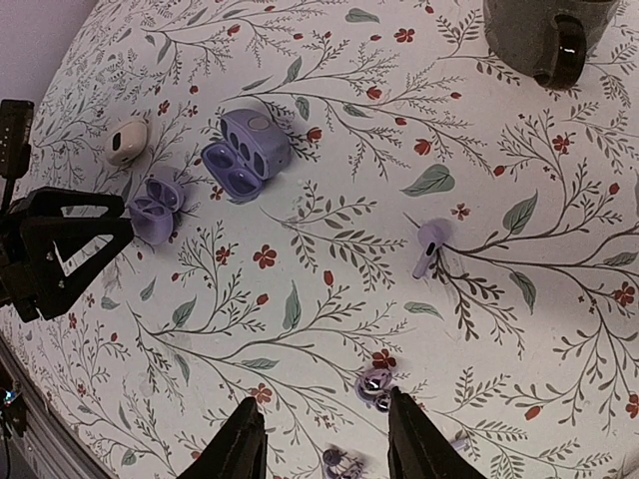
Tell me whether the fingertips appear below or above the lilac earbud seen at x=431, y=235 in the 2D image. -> below
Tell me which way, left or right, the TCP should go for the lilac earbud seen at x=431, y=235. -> right
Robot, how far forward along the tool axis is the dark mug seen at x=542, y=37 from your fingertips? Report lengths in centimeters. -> 11.8cm
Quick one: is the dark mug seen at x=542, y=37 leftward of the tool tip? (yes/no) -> no
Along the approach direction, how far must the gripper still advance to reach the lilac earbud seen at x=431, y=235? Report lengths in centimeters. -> 11.0cm
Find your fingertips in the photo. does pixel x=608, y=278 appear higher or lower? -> higher
